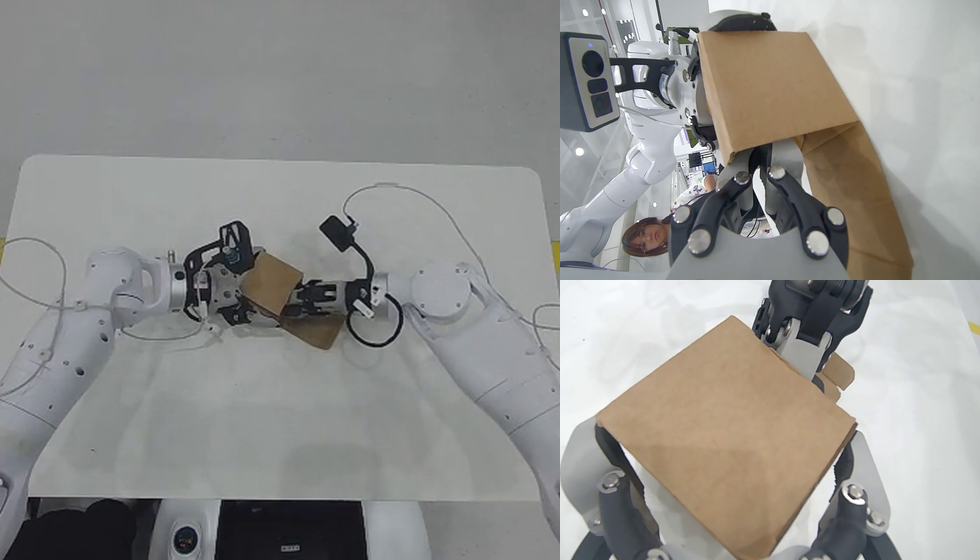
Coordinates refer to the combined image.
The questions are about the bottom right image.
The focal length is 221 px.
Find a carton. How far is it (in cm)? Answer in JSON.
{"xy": [728, 458], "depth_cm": 8.4}
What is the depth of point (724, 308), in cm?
22.5
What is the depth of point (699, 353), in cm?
10.1
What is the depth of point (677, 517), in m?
0.14
